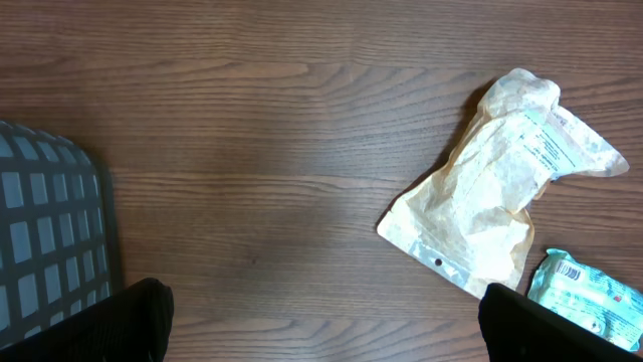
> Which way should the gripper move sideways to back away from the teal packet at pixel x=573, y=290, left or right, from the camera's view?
left
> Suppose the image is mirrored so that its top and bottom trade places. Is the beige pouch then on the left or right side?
right
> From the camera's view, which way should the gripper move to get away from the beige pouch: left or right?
left
